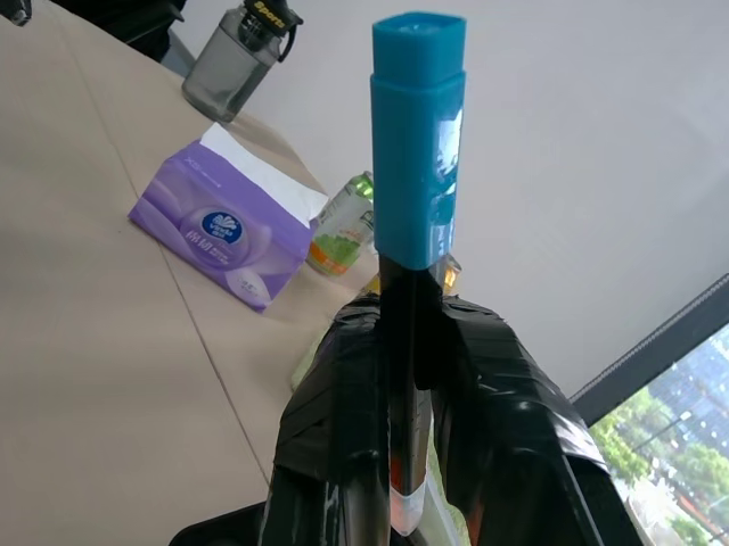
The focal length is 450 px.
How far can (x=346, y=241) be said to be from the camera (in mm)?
461

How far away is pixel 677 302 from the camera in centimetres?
67.4

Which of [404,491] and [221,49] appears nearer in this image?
[404,491]

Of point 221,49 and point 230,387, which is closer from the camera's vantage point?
point 230,387

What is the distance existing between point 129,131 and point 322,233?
206 millimetres

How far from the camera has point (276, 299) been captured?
37.5cm

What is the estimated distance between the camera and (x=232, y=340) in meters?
0.30

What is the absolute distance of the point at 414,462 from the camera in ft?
0.33

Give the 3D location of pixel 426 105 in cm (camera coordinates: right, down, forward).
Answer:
(0.9, -2.3, 6.1)

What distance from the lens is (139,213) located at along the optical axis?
0.30 metres

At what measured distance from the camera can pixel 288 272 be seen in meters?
0.32

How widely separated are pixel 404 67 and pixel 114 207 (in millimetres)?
315

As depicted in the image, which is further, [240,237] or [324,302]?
[324,302]

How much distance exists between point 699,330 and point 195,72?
80.9 cm

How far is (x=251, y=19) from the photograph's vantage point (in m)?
0.56

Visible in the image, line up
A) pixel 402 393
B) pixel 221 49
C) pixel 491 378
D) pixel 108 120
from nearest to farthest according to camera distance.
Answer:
pixel 491 378 < pixel 402 393 < pixel 108 120 < pixel 221 49

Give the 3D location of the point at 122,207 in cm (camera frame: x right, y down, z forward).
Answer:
(-17.2, -4.9, 32.2)

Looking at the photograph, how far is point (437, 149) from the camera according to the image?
65mm

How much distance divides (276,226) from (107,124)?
21.4cm

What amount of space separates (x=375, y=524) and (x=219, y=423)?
7.78 inches

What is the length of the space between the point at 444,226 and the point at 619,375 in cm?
76.1

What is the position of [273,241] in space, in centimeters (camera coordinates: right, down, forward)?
(-6.0, -2.3, 31.4)

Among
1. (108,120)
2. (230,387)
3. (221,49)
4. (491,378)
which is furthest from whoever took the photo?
(221,49)
